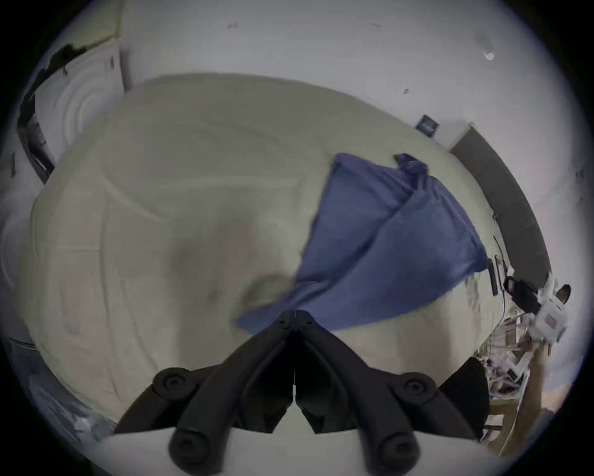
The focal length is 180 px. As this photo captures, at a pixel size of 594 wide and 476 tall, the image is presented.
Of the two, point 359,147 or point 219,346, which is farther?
point 359,147

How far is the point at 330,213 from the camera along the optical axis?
250mm

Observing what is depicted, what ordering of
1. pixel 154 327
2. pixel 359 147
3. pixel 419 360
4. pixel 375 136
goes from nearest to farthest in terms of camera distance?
pixel 154 327
pixel 419 360
pixel 359 147
pixel 375 136

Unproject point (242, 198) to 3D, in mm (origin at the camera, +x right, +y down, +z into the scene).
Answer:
(-72, -53, 222)

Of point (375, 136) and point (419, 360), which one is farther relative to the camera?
point (375, 136)

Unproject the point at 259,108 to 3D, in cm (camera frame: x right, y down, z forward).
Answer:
(-9.2, -31.8, 34.5)

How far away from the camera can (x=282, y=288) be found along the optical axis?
18.9 cm

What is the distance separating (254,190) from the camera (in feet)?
0.760

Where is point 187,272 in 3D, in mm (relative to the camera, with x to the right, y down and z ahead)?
(-120, 37, 166)

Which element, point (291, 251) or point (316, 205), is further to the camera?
point (316, 205)

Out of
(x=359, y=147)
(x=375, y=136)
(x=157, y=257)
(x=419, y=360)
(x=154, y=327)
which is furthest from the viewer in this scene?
(x=375, y=136)

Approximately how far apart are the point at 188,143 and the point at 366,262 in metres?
0.350

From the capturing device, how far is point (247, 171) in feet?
0.797

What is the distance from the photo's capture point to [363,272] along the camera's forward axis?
0.225m

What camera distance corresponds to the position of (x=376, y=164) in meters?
0.351

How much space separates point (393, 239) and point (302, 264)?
6.73 inches

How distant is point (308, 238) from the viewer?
223 mm

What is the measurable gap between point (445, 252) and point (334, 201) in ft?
0.989

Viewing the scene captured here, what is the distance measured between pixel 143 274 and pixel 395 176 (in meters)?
0.479

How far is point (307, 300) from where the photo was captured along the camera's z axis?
18.9 cm

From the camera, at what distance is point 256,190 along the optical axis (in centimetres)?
23.3

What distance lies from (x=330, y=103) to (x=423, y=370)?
2.518ft

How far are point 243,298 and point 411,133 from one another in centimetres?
101.7
